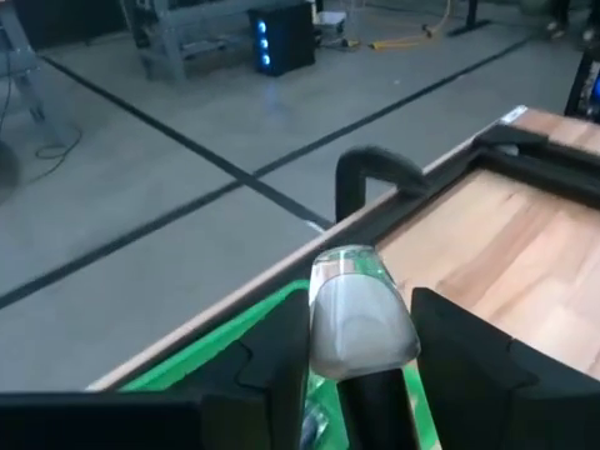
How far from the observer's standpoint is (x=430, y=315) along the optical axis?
88 millimetres

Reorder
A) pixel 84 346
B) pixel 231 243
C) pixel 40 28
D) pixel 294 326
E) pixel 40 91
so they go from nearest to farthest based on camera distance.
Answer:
1. pixel 294 326
2. pixel 84 346
3. pixel 231 243
4. pixel 40 91
5. pixel 40 28

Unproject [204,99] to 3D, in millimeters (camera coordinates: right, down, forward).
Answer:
(-720, -953, 3131)

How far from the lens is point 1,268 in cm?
179.0

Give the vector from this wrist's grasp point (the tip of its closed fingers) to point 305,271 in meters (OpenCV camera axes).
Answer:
(-0.013, 0.017, 0.214)

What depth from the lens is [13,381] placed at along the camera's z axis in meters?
1.34

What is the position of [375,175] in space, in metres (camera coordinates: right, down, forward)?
(0.074, -0.048, 0.393)

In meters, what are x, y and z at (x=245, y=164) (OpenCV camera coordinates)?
(-0.300, -0.339, 2.302)

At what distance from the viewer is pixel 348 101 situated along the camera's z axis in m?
2.90

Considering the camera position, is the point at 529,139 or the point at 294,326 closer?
the point at 294,326

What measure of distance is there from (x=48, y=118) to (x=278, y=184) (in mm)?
1615

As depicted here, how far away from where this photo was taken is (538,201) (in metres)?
0.38

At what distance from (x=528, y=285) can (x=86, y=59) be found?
469.1 centimetres

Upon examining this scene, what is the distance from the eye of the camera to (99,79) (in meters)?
3.65

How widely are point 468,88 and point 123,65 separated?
121.08 inches

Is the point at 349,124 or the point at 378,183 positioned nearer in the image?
the point at 378,183

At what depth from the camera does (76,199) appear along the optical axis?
2.17 meters

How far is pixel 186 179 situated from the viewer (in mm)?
2230

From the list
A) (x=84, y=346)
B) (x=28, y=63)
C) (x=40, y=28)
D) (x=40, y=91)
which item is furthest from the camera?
(x=40, y=28)

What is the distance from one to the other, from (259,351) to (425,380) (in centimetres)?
4.5

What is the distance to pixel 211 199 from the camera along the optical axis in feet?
6.74

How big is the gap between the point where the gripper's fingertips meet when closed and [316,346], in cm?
2.1

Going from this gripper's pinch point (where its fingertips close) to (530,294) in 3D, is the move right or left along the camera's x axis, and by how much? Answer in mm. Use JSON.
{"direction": "right", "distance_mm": 155}

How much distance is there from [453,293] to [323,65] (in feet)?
11.84

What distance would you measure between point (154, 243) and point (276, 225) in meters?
0.54

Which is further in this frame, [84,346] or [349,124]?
[349,124]

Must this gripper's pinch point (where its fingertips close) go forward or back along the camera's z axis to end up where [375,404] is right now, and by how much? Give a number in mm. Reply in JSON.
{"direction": "back", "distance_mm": 21}
